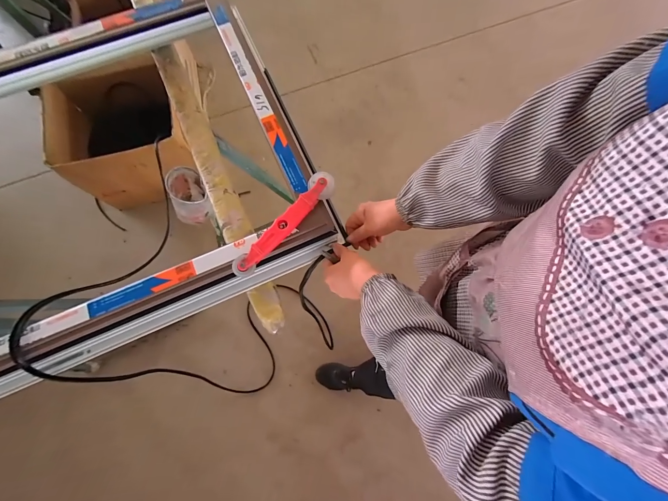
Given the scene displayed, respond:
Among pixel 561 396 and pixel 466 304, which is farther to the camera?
pixel 466 304

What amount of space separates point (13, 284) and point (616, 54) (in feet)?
6.009

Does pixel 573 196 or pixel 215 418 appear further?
pixel 215 418

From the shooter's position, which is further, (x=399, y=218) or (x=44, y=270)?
(x=44, y=270)

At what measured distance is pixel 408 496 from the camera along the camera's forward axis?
1171mm

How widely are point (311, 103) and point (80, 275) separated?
1.396 metres

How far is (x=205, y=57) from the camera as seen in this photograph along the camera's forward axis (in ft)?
5.355

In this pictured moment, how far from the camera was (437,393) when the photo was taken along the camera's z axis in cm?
29.1

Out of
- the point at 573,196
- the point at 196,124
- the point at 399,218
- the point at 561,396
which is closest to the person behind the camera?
the point at 561,396

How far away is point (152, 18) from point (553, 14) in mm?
2573

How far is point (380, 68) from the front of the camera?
173.8cm

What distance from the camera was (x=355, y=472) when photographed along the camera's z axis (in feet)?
3.956

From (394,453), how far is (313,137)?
149.9 centimetres

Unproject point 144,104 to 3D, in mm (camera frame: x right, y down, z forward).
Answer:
(-829, -639, 1279)

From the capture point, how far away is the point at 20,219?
1.241m

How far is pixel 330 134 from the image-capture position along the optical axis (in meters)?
1.534

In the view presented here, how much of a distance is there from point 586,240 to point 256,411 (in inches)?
52.91

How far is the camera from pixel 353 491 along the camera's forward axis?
3.903ft

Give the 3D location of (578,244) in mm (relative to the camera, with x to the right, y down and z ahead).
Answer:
(161, -4, 192)

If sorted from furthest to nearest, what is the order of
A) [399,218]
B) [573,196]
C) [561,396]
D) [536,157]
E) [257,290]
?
[257,290]
[399,218]
[536,157]
[573,196]
[561,396]

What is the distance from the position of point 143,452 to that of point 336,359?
2.694 feet

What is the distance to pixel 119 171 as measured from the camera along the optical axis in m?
1.150

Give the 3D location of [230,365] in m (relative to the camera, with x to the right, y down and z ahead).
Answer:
(-0.462, 0.513, 1.303)
